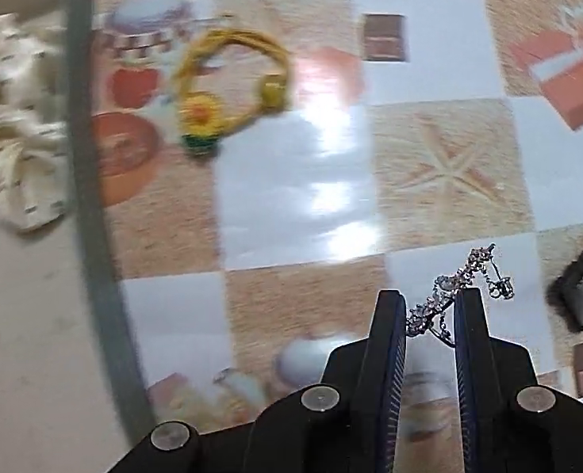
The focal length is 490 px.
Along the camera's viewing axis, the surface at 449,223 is 0.197 metres out.
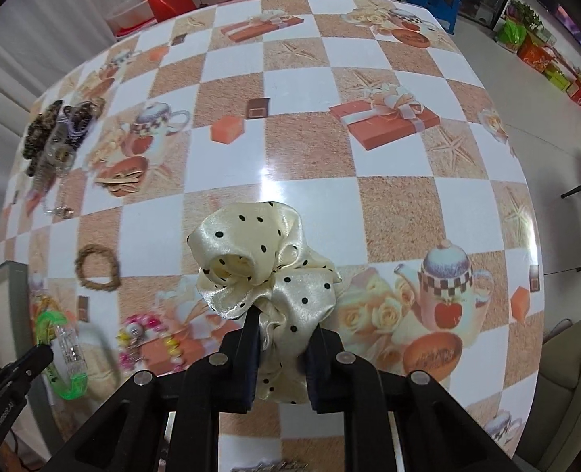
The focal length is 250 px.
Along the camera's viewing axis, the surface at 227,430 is 0.141 metres out.
